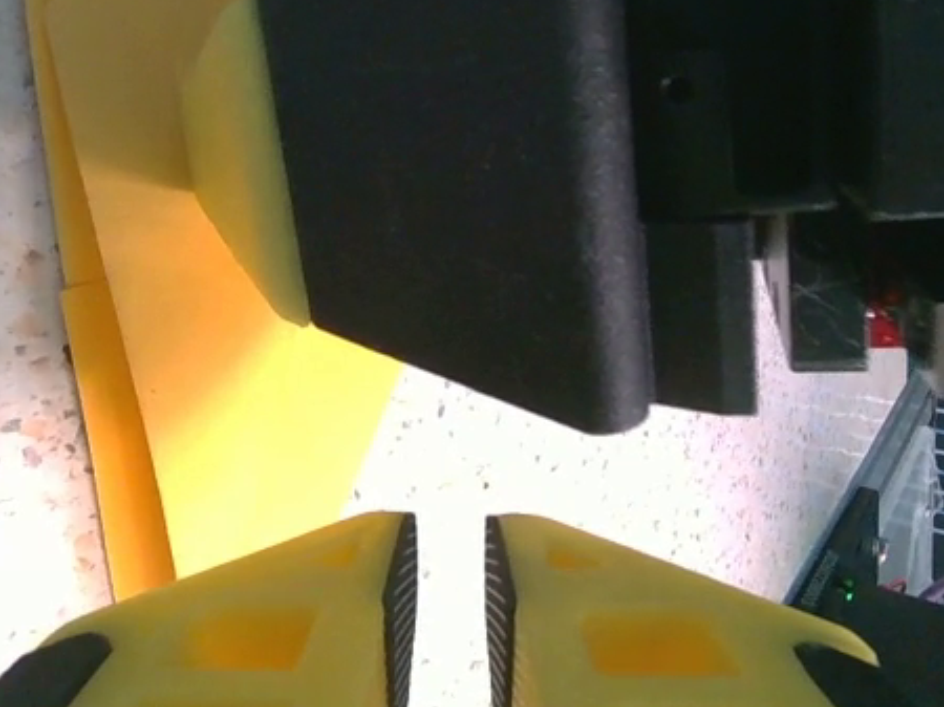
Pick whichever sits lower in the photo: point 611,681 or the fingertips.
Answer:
Point 611,681
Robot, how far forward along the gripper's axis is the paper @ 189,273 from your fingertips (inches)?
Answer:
About 1.8 in
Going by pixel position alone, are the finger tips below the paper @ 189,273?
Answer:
Yes
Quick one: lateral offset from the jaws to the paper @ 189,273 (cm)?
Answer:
4.2 cm to the left
